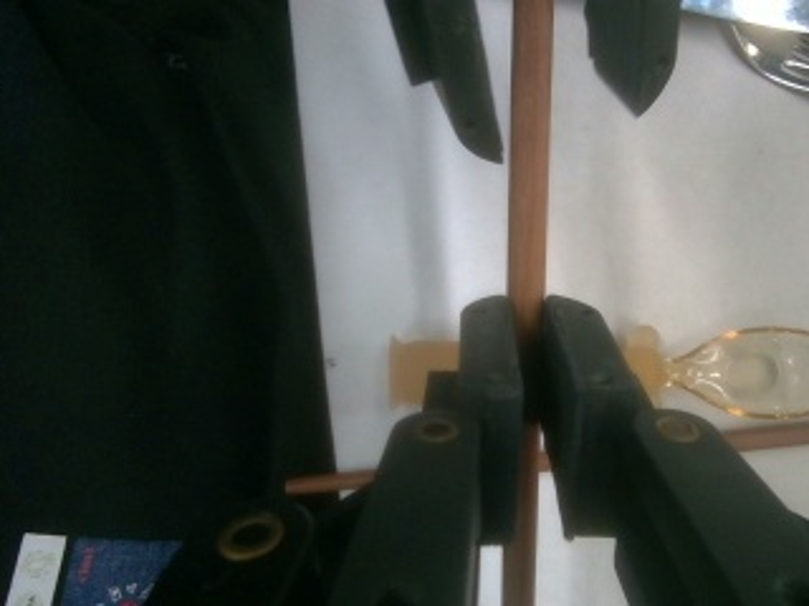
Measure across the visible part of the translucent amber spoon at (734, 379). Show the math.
True size ≈ 2.5 cm
Endpoints: (734, 412), (736, 331)
Apparent size = √((736 - 734)² + (412 - 331)²) = 81 px
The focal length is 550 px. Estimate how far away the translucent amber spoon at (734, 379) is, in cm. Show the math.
Depth = focal length · true size / apparent size = 550 · 2.5 / 81 = 17.0 cm
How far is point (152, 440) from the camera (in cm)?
17.3
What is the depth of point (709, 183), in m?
0.173
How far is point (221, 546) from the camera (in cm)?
5.1
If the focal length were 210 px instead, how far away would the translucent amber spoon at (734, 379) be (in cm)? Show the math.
Depth = focal length · true size / apparent size = 210 · 2.5 / 81 = 6.5 cm
